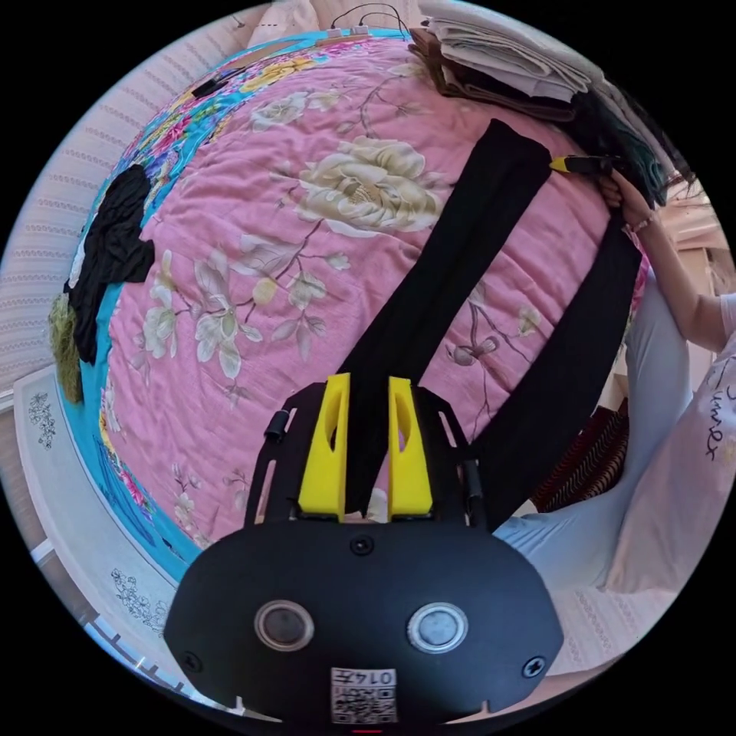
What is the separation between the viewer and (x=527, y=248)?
19.3cm

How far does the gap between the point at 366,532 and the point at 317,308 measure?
227 millimetres

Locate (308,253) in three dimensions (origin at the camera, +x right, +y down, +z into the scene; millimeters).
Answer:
(-74, -142, 224)

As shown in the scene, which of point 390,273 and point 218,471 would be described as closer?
point 390,273

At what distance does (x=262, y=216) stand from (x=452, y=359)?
0.30 meters

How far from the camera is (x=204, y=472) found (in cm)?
26.8

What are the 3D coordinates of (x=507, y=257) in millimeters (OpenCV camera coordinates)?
(157, -135, 198)

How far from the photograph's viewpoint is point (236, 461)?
257 millimetres

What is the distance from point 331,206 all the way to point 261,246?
0.327 feet

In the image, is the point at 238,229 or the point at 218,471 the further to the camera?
the point at 218,471

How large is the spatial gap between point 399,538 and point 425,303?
0.21 metres

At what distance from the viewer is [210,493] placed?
0.903ft

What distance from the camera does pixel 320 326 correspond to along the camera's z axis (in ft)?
0.78

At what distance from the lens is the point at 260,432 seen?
252 mm

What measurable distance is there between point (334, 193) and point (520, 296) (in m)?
0.26

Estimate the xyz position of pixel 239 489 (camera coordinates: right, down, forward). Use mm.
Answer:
(-199, 172, 262)

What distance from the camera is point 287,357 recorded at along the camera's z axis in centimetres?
24.2

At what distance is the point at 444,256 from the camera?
0.672 feet

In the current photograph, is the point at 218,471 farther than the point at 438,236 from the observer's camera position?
Yes

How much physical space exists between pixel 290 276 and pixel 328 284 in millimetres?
48

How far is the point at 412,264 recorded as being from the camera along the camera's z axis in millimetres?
214
